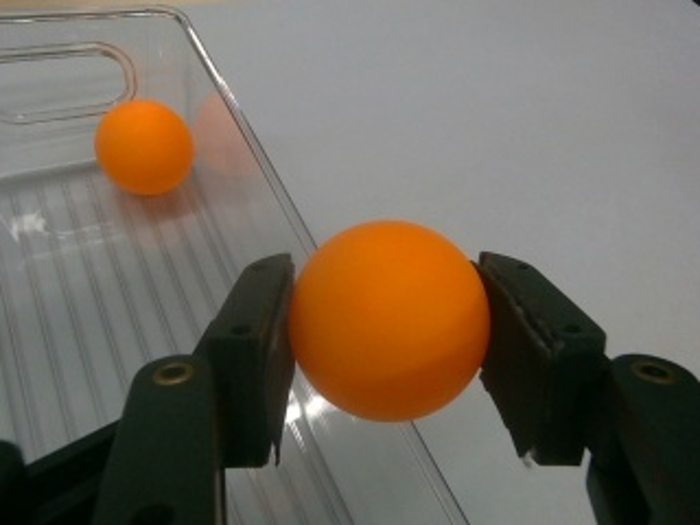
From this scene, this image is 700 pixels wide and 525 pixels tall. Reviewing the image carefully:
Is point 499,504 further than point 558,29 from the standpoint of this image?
No

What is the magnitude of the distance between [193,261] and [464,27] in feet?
0.97

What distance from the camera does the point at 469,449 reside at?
19.4 centimetres

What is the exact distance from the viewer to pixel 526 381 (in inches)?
2.92

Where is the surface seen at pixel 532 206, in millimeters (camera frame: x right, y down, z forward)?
(108, -33, 283)

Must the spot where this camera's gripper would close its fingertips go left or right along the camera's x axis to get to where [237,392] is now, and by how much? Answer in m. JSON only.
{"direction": "left", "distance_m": 0.024}

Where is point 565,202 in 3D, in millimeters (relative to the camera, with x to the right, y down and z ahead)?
(132, -37, 293)

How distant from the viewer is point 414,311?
69 millimetres

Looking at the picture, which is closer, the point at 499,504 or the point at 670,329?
the point at 499,504

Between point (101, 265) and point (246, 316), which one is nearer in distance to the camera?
point (246, 316)

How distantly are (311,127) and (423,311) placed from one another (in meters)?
0.22

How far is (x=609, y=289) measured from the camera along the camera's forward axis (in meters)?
0.26

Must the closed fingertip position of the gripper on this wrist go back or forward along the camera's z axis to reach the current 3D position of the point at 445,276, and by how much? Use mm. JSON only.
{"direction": "back", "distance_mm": 42}

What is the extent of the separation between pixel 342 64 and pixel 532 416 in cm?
28.2

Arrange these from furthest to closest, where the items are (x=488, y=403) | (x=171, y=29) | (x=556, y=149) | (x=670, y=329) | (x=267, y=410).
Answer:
(x=556, y=149) → (x=670, y=329) → (x=488, y=403) → (x=171, y=29) → (x=267, y=410)

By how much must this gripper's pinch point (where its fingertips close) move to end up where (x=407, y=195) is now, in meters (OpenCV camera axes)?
(0.025, -0.044, 0.148)

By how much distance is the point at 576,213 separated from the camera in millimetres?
290

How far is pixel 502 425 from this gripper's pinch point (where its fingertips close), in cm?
12.3

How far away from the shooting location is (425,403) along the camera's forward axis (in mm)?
78

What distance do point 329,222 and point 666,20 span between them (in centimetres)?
46.2

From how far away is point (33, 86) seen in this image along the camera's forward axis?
0.23 metres

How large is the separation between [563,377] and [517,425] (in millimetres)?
15

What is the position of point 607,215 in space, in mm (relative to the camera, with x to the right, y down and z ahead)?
(159, -29, 296)

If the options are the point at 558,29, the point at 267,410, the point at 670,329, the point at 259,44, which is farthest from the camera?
the point at 558,29

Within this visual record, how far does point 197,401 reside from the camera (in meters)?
0.06

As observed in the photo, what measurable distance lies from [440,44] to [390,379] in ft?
1.10

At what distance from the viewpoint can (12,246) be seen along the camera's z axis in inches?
7.45
